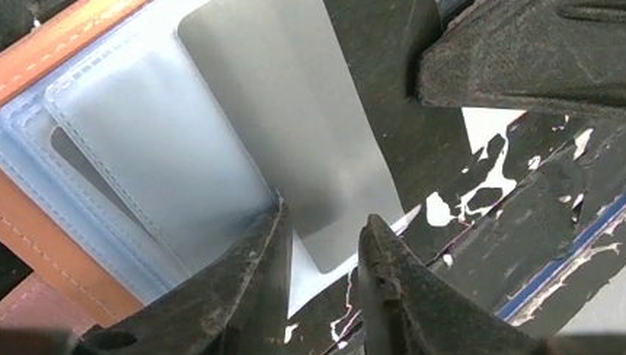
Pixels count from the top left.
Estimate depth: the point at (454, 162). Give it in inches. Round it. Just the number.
7
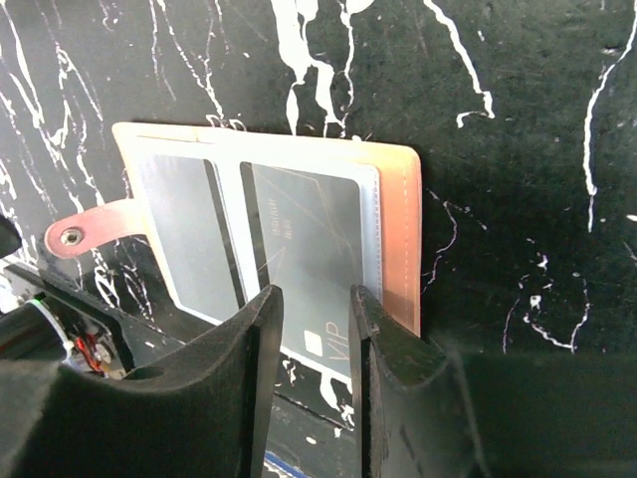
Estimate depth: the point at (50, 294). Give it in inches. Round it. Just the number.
15
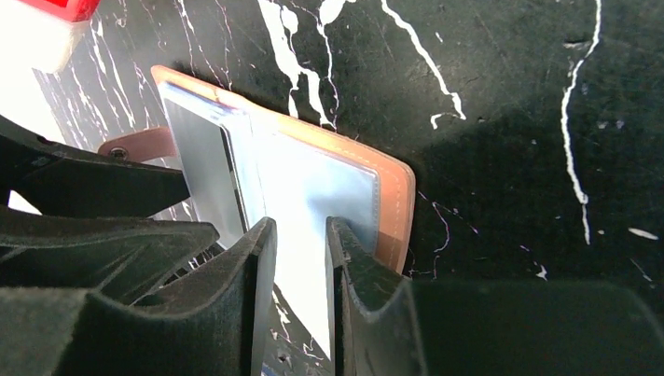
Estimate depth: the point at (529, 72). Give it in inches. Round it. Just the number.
3
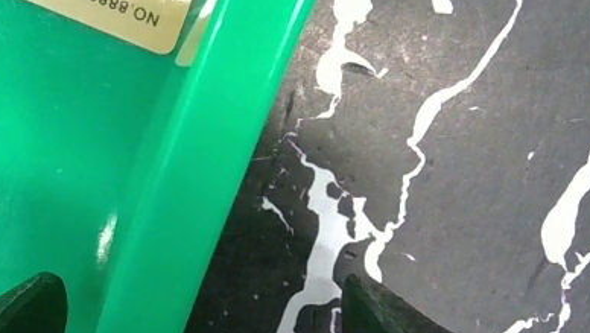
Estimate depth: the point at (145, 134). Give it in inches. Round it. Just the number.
6
